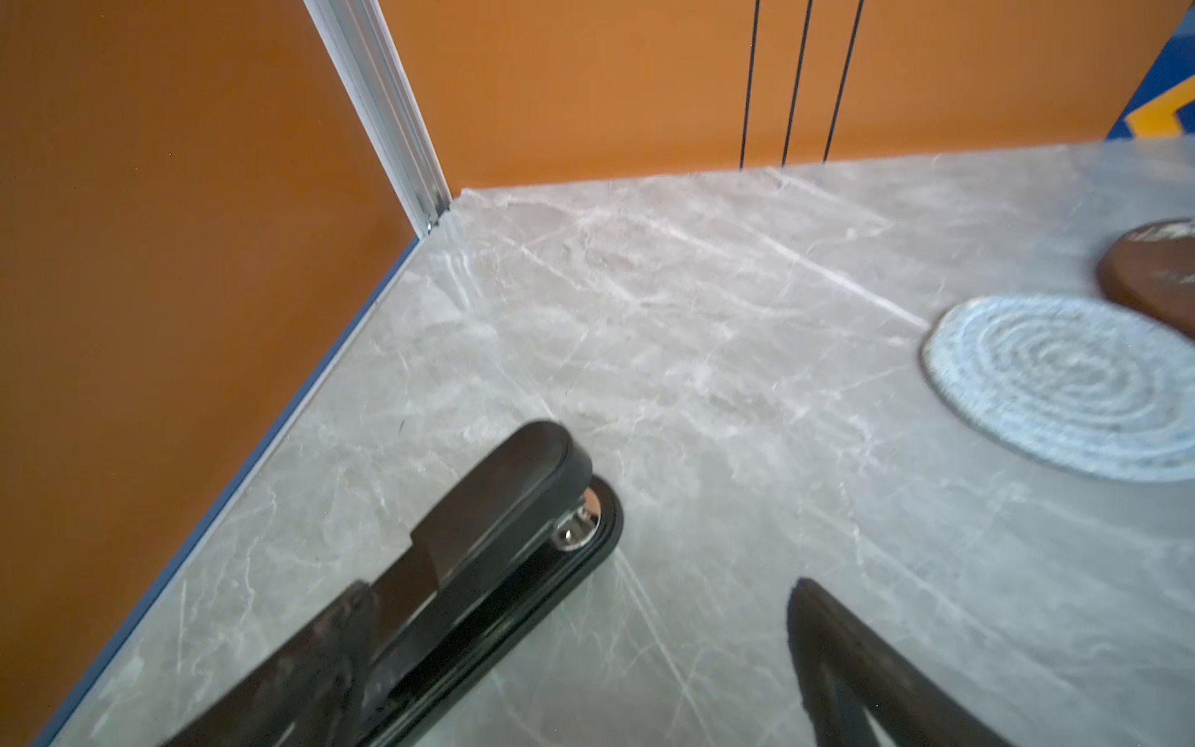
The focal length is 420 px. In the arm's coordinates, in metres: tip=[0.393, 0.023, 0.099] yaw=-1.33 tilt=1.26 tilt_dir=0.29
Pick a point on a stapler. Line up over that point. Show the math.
Stapler: pixel (388, 657)
Spot straight below the gripper: (614, 688)
Gap right in the image ≈ -0.067 m
Gap up in the image ≈ 0.003 m
Image right, in the arm's axes = (cos(yaw), sin(yaw)) = (cos(-1.33), sin(-1.33)) = (0.238, -0.971)
Image up, in the arm's axes = (-sin(yaw), cos(yaw)) = (0.971, 0.238)
Move = gap right × image right + gap up × image up = -0.067 × (0.238, -0.971) + 0.003 × (0.971, 0.238) = (-0.013, 0.066) m
Goal = tip + move = (0.393, 0.023) + (-0.013, 0.066) = (0.380, 0.089) m
Distance to move = √((-0.013)² + 0.066²) = 0.067 m
Lined up before moving (within 0.02 m)? 0.067 ≥ 0.02, so no
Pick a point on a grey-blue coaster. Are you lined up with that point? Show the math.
Grey-blue coaster: pixel (1068, 377)
Spot straight below the gripper: (614, 688)
Gap right in the image ≈ 0.219 m
Gap up in the image ≈ 0.100 m
Image right, in the arm's axes = (cos(yaw), sin(yaw)) = (cos(-1.33), sin(-1.33)) = (0.238, -0.971)
Image up, in the arm's axes = (-sin(yaw), cos(yaw)) = (0.971, 0.238)
Move = gap right × image right + gap up × image up = 0.219 × (0.238, -0.971) + 0.100 × (0.971, 0.238) = (0.149, -0.189) m
Goal = tip + move = (0.393, 0.023) + (0.149, -0.189) = (0.542, -0.166) m
Distance to move = √(0.149² + (-0.189)²) = 0.241 m
Lined up (within 0.02 m)? 0.241 ≥ 0.02, so no
